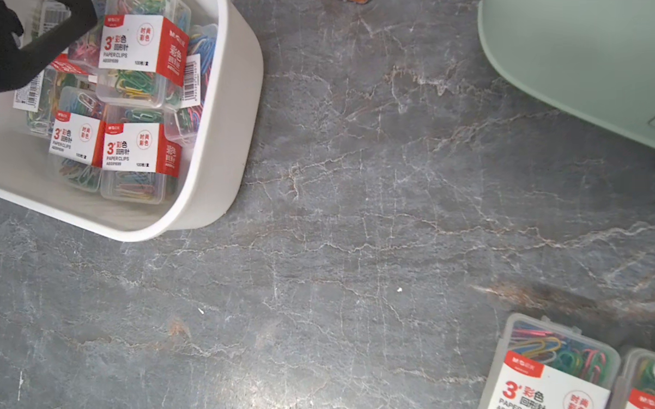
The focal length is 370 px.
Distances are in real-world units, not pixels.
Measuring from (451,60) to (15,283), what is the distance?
41.2cm

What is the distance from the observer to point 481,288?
20.8 cm

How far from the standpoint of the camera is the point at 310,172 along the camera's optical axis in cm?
25.3

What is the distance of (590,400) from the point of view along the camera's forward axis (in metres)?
0.163

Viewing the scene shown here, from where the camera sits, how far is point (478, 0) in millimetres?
226

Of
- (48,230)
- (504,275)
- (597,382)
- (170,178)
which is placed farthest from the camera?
(48,230)

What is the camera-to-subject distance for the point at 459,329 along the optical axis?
20.9 centimetres

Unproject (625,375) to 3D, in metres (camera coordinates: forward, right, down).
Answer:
(0.162, 0.143, 0.077)

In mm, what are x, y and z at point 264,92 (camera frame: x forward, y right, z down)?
(271, -45, -73)

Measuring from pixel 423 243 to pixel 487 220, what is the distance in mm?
39

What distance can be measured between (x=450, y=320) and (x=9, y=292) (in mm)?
395

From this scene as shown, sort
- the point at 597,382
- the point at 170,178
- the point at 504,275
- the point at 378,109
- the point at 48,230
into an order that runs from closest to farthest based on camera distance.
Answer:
1. the point at 597,382
2. the point at 504,275
3. the point at 378,109
4. the point at 170,178
5. the point at 48,230

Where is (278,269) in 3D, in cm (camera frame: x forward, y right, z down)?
(25.4, -3.4, 4.3)

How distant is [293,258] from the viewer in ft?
0.824

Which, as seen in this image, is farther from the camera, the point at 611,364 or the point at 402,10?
the point at 402,10

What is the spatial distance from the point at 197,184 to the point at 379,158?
0.111m

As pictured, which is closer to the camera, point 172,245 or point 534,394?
point 534,394

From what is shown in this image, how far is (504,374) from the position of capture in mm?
176

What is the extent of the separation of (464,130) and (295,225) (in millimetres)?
122

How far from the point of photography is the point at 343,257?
0.784 feet

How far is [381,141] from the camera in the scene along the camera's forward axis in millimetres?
238

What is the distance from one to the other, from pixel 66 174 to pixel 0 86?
0.120 meters
